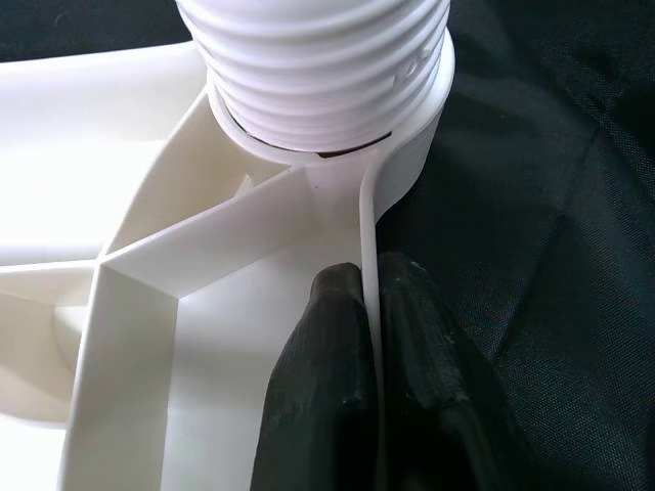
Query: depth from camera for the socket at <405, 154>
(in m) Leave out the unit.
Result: 0.101
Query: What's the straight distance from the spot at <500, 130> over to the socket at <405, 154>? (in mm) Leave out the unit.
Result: 52
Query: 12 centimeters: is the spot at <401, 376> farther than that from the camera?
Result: no
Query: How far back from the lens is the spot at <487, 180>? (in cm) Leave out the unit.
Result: 12.7
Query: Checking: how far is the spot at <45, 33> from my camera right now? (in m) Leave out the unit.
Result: 0.193
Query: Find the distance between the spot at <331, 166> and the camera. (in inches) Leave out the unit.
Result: 3.8
